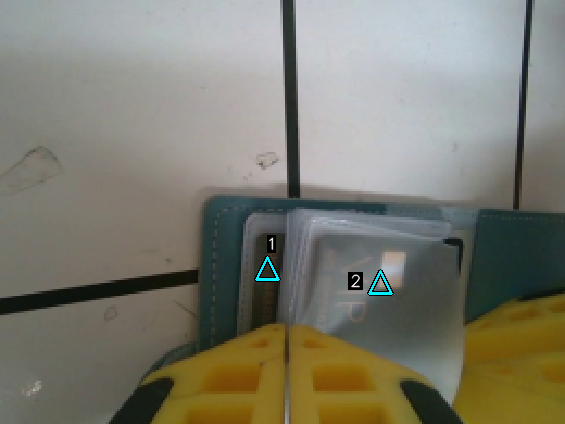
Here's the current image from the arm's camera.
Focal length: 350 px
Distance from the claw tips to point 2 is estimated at 0.03 m.
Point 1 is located 0.02 m from the end effector's fingertips.
